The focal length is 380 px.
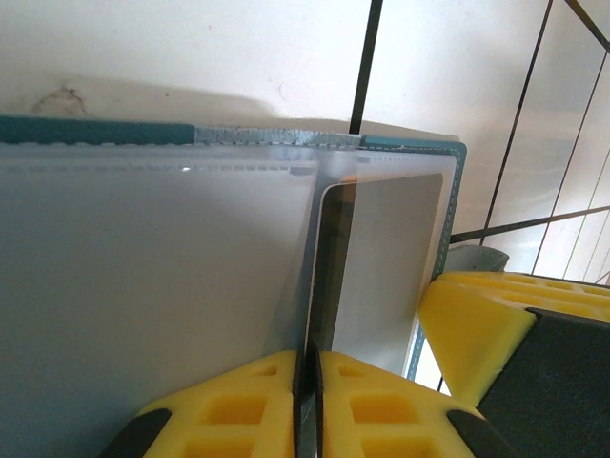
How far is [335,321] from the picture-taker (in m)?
0.092

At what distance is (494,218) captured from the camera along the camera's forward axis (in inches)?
6.75

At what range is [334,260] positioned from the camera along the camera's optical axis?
8.4 cm

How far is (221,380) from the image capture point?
2.93 inches

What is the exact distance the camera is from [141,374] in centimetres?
6.2

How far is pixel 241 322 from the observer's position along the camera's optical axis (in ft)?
0.239

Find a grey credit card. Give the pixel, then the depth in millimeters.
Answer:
[382,273], 101 millimeters

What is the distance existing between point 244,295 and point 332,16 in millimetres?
60

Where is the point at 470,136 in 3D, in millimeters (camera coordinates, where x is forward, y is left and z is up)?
(134, -60, 34)

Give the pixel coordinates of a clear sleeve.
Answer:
(153, 286)

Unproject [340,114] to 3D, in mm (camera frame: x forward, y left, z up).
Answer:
(88, -9, 27)

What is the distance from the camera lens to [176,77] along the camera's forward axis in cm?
6.1

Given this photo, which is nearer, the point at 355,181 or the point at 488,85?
the point at 355,181

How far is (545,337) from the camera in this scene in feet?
0.307

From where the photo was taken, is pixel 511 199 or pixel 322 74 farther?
pixel 511 199

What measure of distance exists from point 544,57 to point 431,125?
8.4 centimetres

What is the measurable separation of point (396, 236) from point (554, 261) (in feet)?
0.795

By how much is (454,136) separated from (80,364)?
0.121m

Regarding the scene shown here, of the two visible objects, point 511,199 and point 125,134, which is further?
point 511,199
